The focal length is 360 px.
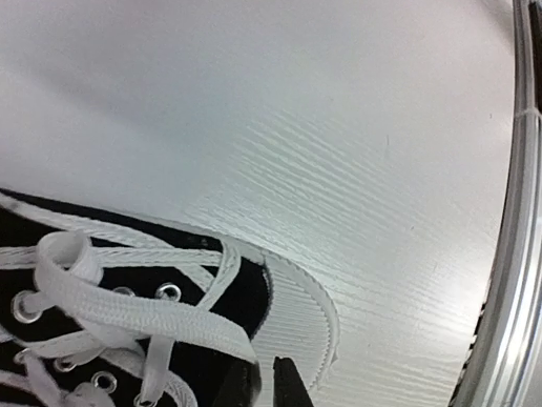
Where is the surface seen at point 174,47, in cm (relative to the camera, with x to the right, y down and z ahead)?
(-4.8, -7.7, 16.3)

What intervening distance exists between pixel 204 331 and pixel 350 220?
0.129 m

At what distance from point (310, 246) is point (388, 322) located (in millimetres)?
76

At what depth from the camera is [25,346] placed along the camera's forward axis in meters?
0.075

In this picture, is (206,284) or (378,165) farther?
(378,165)

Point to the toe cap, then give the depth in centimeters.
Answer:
(305, 311), 13.7 centimeters

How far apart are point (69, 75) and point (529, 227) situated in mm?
374

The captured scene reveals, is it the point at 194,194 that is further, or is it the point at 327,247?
the point at 327,247

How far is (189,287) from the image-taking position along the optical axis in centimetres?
11.3

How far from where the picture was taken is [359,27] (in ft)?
0.709

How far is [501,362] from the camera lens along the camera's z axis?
0.250 meters

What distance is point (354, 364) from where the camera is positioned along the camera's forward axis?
0.636ft

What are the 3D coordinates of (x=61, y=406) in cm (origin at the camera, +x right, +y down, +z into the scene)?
(-6.5, 6.4, 8.7)

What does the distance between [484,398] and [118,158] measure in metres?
0.327

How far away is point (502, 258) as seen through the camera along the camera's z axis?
0.869 ft

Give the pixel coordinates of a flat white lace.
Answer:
(128, 306)

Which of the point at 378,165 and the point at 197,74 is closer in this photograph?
the point at 197,74

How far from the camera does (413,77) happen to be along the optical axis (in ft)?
0.766

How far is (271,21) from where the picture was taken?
18.7 cm
